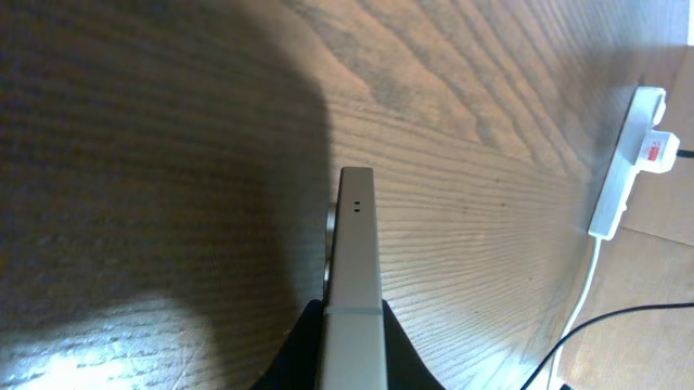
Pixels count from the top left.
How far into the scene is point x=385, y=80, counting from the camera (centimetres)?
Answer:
Roughly 12.2 cm.
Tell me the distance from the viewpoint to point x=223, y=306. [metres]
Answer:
Roughly 0.101 m.
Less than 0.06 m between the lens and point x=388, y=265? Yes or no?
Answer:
No.
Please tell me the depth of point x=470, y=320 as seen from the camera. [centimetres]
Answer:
Roughly 24.8 cm.
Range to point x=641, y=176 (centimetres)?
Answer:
Roughly 77.3 cm.
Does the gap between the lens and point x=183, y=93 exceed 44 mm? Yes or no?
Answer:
Yes.
